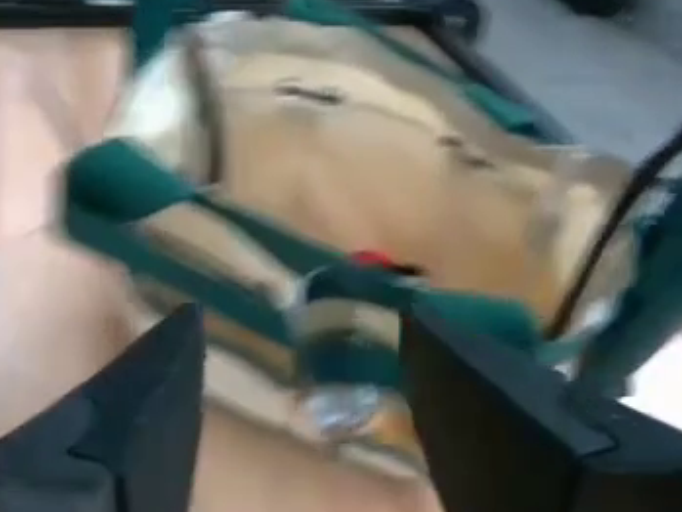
Tell me the distance from the viewpoint to the surface at column 542, row 348.

6.9 in

Which of the two, the surface at column 16, row 434 or the surface at column 591, row 108, is further from the camera?

the surface at column 591, row 108

Find the depth of the surface at column 229, row 133.

10.5 in

From the camera, how far is the surface at column 536, row 462?

2.8 in

what is distance of the surface at column 92, row 26 to the camera

21.2 in

How far back from the lens is the surface at column 639, row 241?

7.4 in

Give the 3D distance separating the surface at column 542, row 348 and the surface at column 639, row 241.

1.7 in

